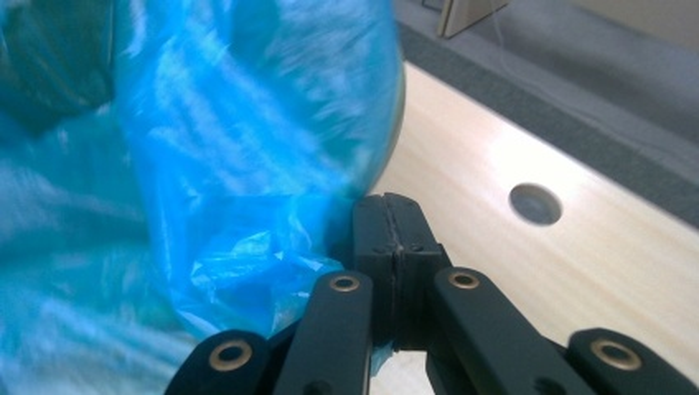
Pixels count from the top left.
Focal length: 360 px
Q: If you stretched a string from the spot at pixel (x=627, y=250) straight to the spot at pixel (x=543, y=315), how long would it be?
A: 0.11 m or so.
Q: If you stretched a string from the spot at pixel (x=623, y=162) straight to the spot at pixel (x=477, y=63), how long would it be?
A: 0.70 m or so.
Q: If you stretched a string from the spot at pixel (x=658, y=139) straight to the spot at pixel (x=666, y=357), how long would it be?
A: 1.49 m or so.
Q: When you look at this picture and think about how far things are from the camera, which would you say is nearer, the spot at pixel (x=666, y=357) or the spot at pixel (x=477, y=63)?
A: The spot at pixel (x=666, y=357), I think.
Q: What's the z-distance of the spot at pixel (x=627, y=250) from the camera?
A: Its depth is about 0.32 m.
